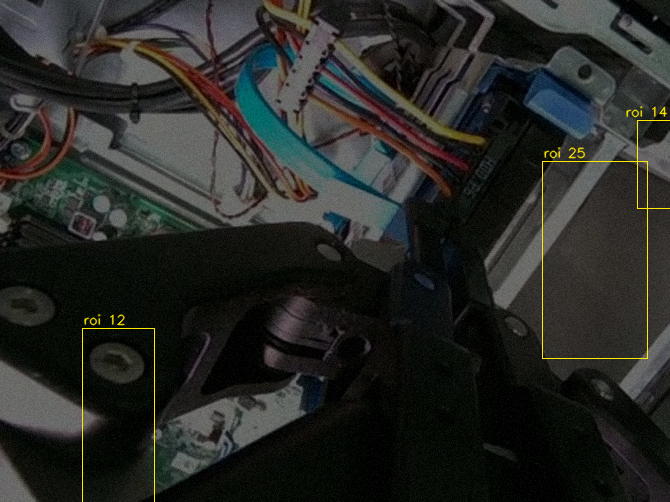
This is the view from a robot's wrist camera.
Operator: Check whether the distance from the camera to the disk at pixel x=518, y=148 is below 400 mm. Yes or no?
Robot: yes
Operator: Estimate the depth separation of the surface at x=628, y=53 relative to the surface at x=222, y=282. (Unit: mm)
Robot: ~41 mm
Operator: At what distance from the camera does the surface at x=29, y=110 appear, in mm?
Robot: ~268 mm
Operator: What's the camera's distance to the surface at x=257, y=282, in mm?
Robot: ~98 mm
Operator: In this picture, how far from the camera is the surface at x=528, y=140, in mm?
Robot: ~155 mm
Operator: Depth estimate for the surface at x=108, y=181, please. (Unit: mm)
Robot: ~310 mm
